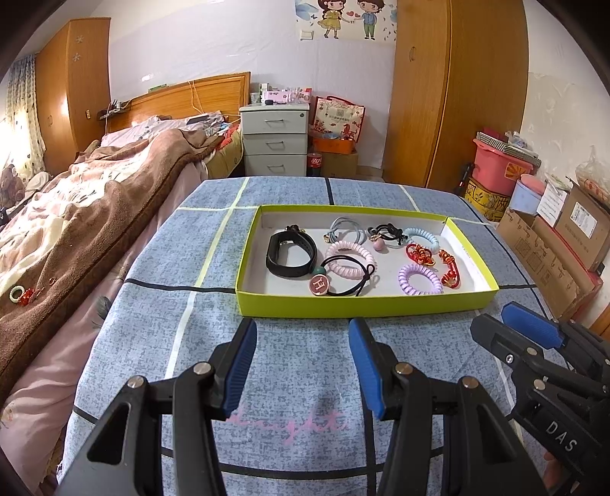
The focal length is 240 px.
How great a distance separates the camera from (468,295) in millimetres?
191

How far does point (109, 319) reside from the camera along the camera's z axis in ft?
0.600

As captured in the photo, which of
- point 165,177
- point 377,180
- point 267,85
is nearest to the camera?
point 165,177

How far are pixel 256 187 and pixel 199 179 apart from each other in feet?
1.639

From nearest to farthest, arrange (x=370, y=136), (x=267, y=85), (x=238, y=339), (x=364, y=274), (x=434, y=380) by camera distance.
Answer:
(x=434, y=380)
(x=238, y=339)
(x=364, y=274)
(x=267, y=85)
(x=370, y=136)

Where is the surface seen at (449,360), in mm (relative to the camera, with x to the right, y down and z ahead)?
(137, 90, 172)

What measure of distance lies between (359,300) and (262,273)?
0.109 meters

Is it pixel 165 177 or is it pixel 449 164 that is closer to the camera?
pixel 165 177

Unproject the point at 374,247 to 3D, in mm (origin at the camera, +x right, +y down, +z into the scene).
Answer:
(89, -19, 275)

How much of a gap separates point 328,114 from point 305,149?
1.279 feet

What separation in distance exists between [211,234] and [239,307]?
5.55 inches

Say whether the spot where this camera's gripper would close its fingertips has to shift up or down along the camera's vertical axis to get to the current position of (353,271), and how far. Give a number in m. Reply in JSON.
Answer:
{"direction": "up", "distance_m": 0.025}

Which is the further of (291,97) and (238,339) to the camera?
(291,97)

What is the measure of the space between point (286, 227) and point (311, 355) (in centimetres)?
16.3

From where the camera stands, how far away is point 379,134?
1.576 metres

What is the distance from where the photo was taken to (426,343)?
7.34 inches

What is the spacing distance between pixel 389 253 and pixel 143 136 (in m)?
1.727

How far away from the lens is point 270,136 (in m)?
1.216

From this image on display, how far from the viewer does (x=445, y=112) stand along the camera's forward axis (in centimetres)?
75.2

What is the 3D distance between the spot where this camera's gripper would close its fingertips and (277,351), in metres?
0.066

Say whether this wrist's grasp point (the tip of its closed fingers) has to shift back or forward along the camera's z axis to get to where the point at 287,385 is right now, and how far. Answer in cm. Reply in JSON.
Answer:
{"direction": "forward", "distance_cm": 3.1}

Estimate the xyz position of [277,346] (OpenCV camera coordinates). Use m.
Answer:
(-0.020, 0.069, 0.185)

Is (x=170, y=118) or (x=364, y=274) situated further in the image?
(x=170, y=118)

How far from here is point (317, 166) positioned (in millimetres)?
1494

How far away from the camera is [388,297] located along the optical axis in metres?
0.186

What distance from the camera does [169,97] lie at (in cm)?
128.1

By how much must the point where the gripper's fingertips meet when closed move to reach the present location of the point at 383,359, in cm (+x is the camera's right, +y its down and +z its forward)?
(3.3, 0.3, -4.7)
